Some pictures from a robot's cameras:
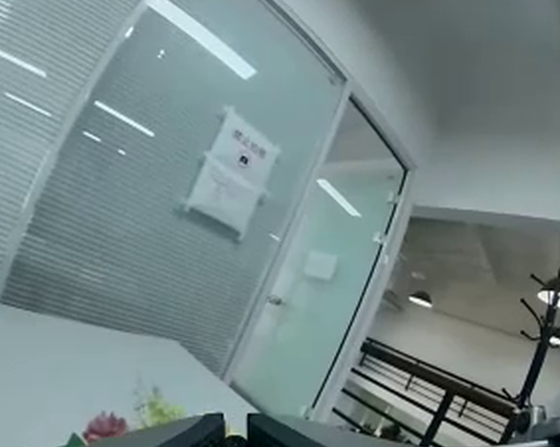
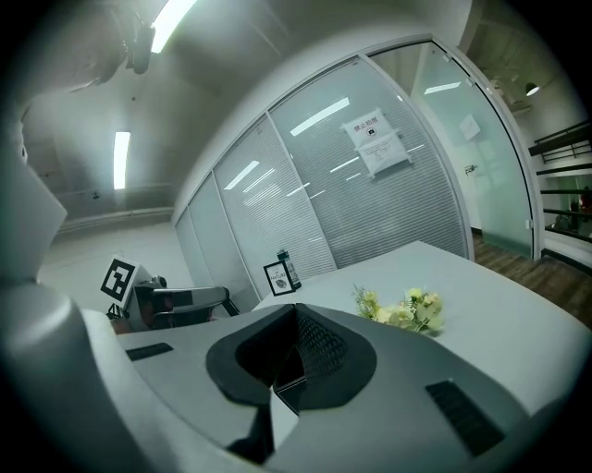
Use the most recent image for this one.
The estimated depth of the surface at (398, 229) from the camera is 0.89m.
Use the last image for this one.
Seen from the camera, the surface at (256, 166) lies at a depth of 1.38m.
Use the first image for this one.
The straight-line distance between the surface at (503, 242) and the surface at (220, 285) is 4.37m.
